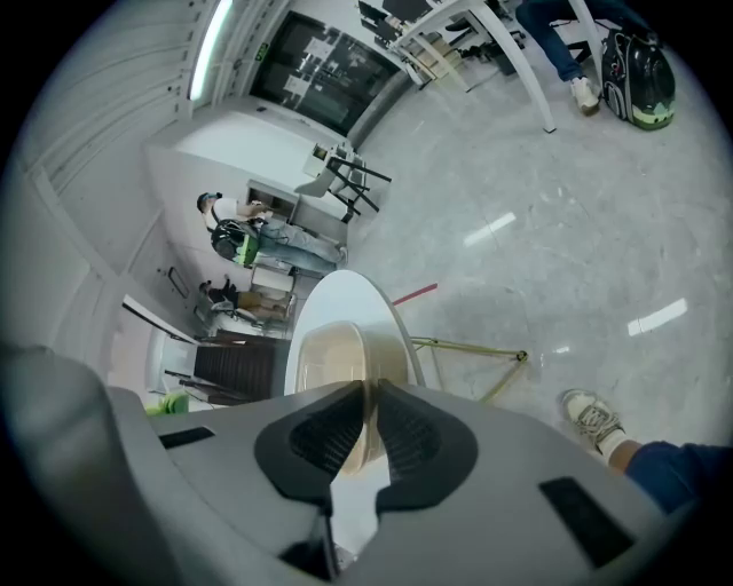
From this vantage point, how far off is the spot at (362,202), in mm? 2103
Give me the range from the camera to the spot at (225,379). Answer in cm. 398.3
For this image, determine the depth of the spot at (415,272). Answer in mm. 1065
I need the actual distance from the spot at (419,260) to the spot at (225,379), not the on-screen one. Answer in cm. 613.3
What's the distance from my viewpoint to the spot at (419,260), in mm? 1057
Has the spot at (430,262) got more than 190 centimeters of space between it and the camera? Nope
